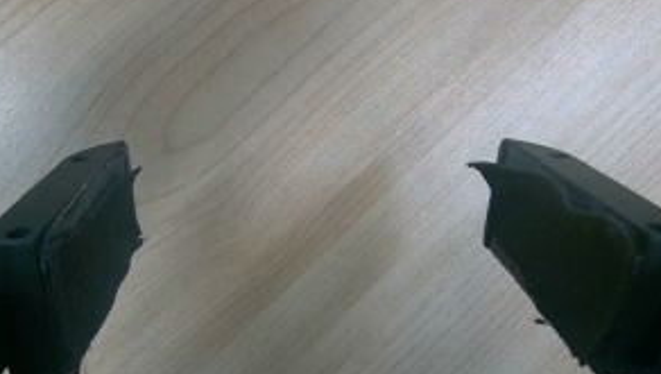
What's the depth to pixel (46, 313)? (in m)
Around 0.067 m
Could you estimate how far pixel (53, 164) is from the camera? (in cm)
Around 12.1 cm
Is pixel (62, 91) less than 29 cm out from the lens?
Yes
